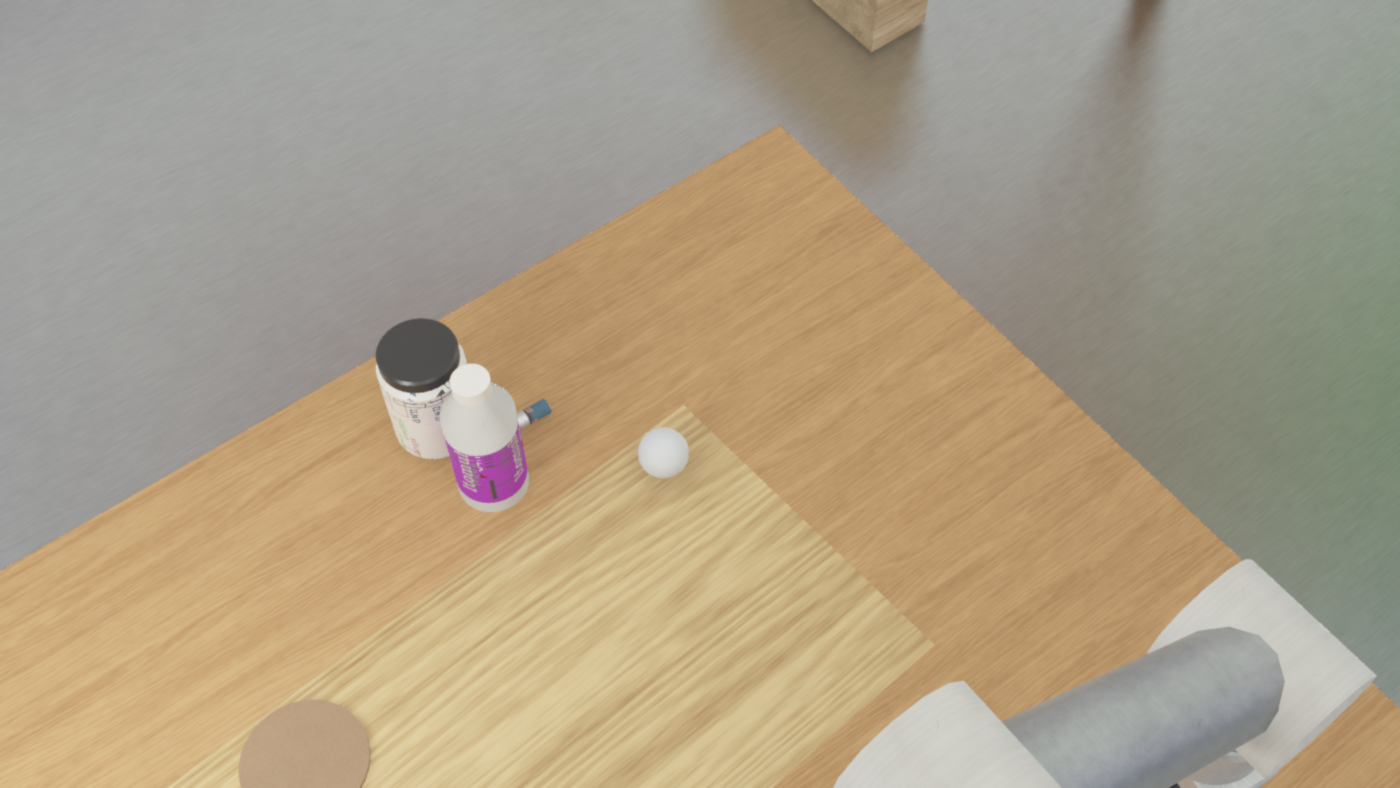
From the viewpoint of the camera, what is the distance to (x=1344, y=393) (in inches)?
91.38

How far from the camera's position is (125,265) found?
8.110ft

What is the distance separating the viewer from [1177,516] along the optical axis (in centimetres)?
126.7

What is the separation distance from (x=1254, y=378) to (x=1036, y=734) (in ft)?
6.131

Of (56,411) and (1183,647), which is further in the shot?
(56,411)

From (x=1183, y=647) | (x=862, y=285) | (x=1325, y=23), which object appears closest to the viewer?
(x=1183, y=647)

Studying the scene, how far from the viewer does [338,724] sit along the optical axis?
1169mm

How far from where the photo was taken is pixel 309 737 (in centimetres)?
116.3

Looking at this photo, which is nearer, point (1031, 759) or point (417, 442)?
point (1031, 759)

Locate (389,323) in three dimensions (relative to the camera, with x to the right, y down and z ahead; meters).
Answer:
(-0.484, -0.110, 2.405)

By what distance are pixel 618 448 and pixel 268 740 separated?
36.4 cm

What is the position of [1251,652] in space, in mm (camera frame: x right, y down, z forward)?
(255, 119, 713)

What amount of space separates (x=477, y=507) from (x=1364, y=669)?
73.8cm

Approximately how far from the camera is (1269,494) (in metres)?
2.226

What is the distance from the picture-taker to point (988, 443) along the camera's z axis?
4.287ft

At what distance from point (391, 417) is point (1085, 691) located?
2.465ft

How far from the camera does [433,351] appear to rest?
122.4 centimetres

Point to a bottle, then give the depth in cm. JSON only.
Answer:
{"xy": [484, 441], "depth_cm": 118.5}
